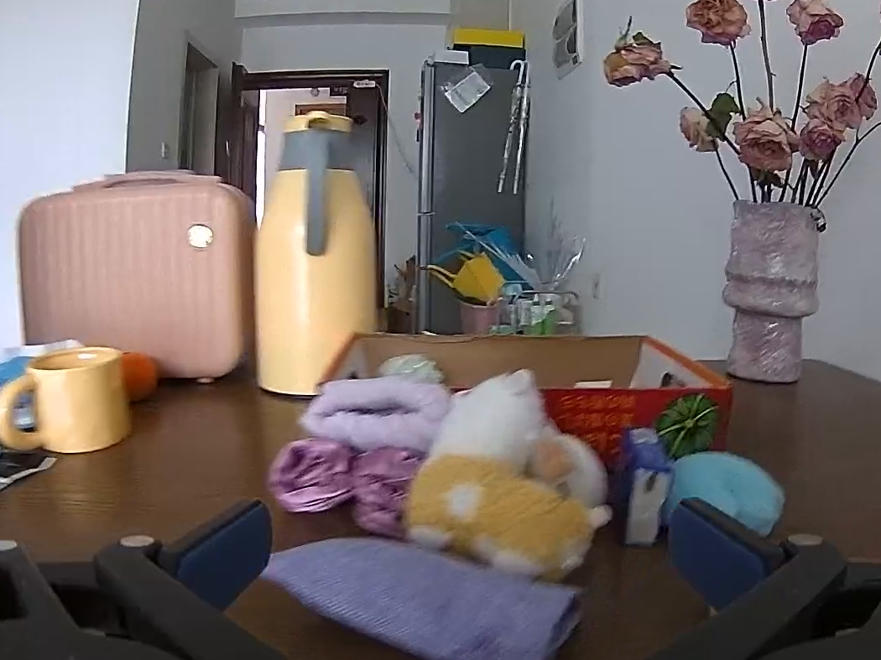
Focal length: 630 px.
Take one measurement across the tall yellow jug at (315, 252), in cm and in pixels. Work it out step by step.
Actual span ~ 13.3 cm
Edge pixels: (256, 255), (374, 251)
Span in pixels = sqrt((374 - 256)**2 + (255 - 251)**2) = 118 px
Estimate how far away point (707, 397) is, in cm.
47.6
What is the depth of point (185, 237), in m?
0.659
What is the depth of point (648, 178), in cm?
173.0
